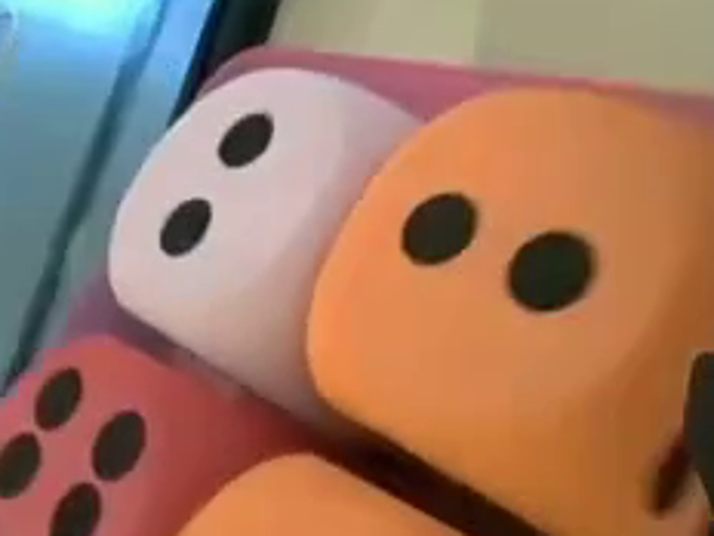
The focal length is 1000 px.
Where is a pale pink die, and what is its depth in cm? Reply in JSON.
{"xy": [232, 229], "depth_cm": 24.1}
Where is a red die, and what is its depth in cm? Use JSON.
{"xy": [63, 506], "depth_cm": 22.9}
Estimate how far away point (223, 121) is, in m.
0.27
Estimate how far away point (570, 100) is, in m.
0.19
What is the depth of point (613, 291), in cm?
16.8
